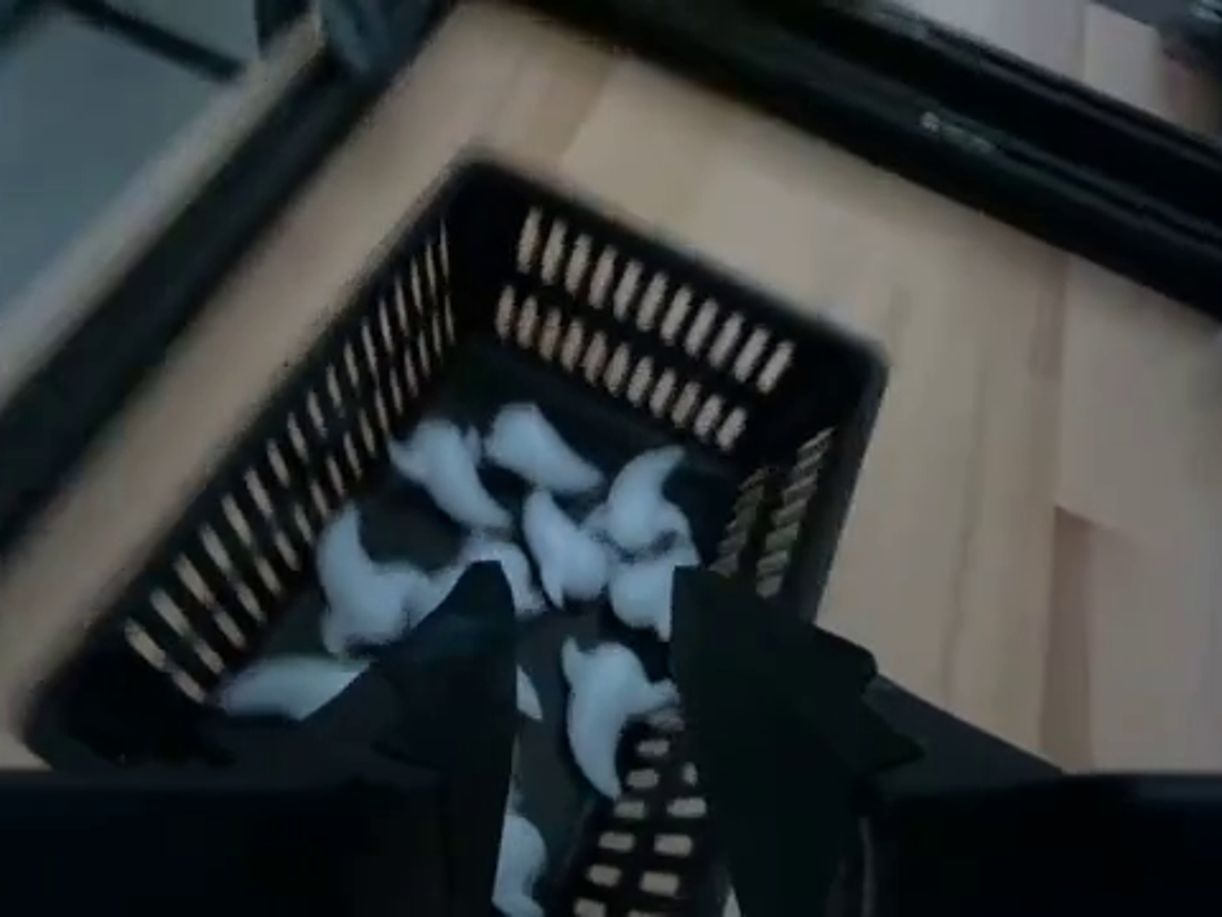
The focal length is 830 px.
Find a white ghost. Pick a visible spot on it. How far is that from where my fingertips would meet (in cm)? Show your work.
Where the fingertips would meet: pixel (614, 610), depth ≈ 11.0 cm
White ghost: pixel (528, 449), depth ≈ 21.5 cm
Forward = object depth − fingertip depth = 21.5 − 11.0 = 10.5 cm
Right of the fingertips ≈ -1.3 cm
Down from the fingertips ≈ -2.3 cm
Distance = √(forward² + right² + down²) = √(10.5² + (-1.3)² + (-2.3)²) = 10.8 cm
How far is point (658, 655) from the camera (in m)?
0.198
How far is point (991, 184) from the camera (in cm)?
30.2
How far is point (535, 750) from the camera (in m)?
0.183
